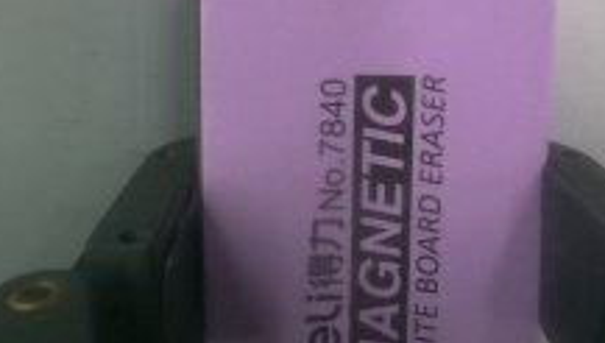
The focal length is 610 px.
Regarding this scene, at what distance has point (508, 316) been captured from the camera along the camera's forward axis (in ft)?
0.28

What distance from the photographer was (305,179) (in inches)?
3.27

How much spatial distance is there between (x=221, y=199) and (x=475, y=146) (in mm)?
35

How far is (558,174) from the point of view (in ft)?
0.27

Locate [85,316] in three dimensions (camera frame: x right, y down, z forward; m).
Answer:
(-0.023, 0.015, 0.065)

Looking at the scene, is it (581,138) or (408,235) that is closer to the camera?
(408,235)

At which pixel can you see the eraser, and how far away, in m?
(377,157), 0.083 m

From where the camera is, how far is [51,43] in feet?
0.55

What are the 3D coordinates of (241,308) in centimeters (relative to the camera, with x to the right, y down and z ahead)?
(-0.8, 1.9, 8.4)

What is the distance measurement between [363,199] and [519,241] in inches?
0.90

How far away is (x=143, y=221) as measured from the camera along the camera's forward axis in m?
0.08

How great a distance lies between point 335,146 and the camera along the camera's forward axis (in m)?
0.08

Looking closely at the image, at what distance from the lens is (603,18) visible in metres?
0.16

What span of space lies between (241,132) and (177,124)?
0.09 meters

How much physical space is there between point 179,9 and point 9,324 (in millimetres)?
119

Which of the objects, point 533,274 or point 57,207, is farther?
point 57,207

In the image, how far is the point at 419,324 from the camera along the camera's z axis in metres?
0.09
